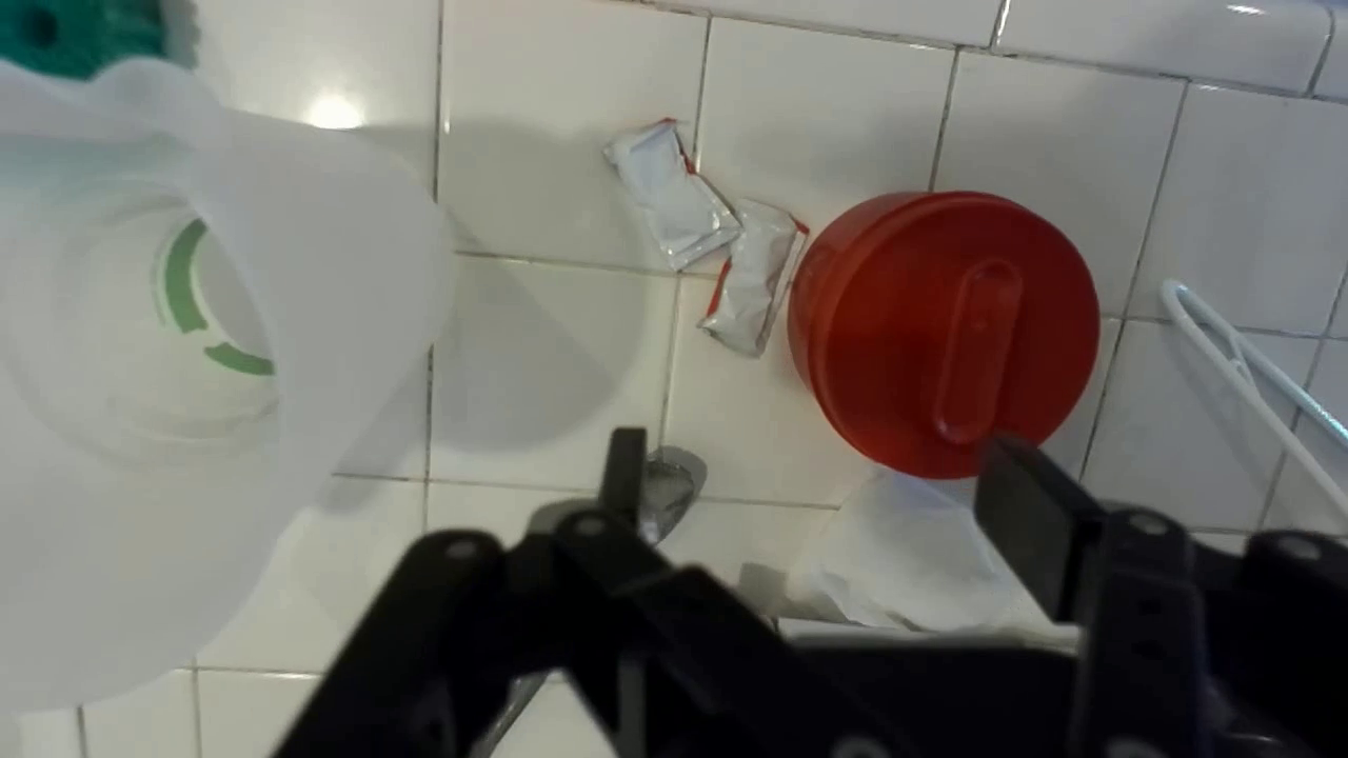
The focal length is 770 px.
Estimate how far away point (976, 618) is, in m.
0.401
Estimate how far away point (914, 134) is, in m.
0.348
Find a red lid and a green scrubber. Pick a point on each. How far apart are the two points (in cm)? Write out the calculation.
Red lid: pixel (952, 338), depth ≈ 30.1 cm
Green scrubber: pixel (63, 35), depth ≈ 27.6 cm
Difference in the image plane ≈ 34.3 cm
Depth difference = 30.1 − 27.6 = 2.5 cm
Total distance = √(difference in the image plane² + depth difference²) = √(34.3² + 2.5²) = 34.4 cm
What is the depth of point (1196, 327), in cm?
36.4
